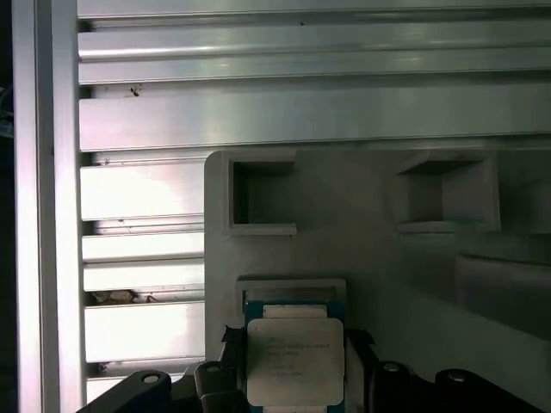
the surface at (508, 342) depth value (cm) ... 19.2
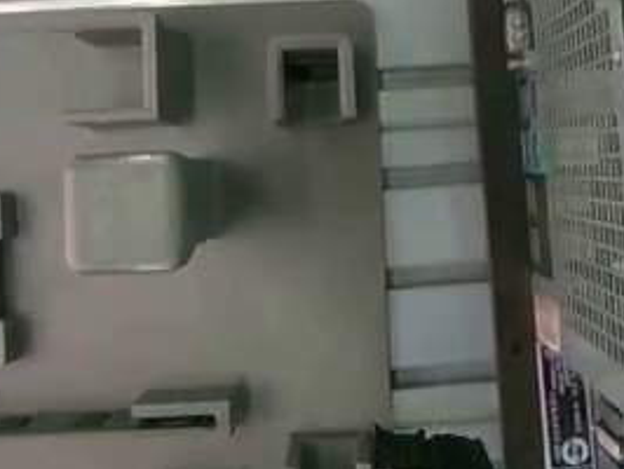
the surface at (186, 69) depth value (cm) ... 35.8
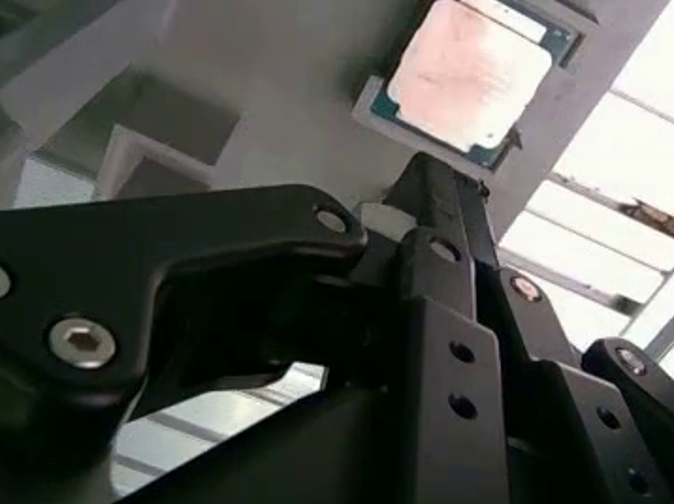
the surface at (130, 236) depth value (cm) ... 9.1
